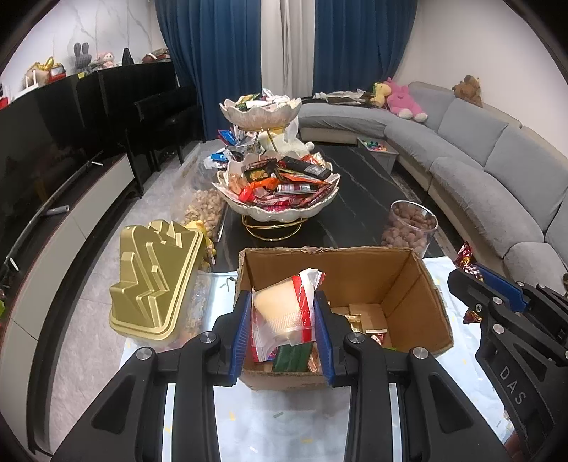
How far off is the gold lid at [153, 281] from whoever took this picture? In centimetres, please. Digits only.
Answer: 24.9
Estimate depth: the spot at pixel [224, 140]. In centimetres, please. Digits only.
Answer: 76.2
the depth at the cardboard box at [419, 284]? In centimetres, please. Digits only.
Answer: 24.3
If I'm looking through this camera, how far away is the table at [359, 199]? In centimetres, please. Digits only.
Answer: 61.0
